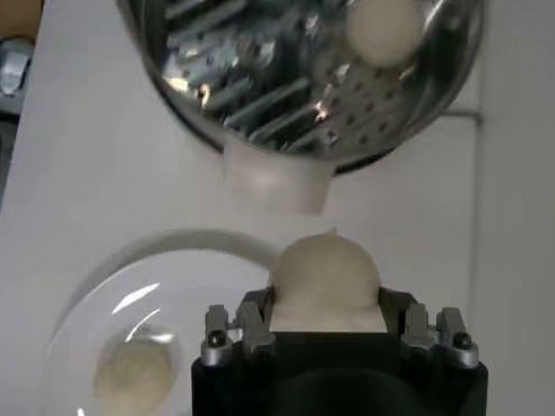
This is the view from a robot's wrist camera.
(1) Let me check the distance from point column 383, row 279 to point column 246, row 71.
Options: 57.2 centimeters | 104.6 centimeters | 31.3 centimeters
Solution: 31.3 centimeters
(2) What distance is point column 246, row 71 from the camera at?
Options: 87.0 centimeters | 137.6 centimeters | 55.0 centimeters | 34.8 centimeters
Solution: 34.8 centimeters
(3) Based on this photo, what's the distance between point column 339, row 315 and point column 49, row 210?
Options: 130.4 centimeters | 70.9 centimeters | 38.5 centimeters
Solution: 38.5 centimeters
(4) How far is point column 49, row 210 from me, looking through this camera?
Options: 77.7 centimeters | 15.8 centimeters | 26.9 centimeters | 45.7 centimeters
Solution: 45.7 centimeters
(5) Let me check the distance from point column 213, row 222 to point column 104, row 373.
Options: 10.8 centimeters | 19.9 centimeters
Solution: 19.9 centimeters
(6) Point column 339, row 315 — depth?
Options: 22.6 centimeters | 15.1 centimeters
Solution: 22.6 centimeters
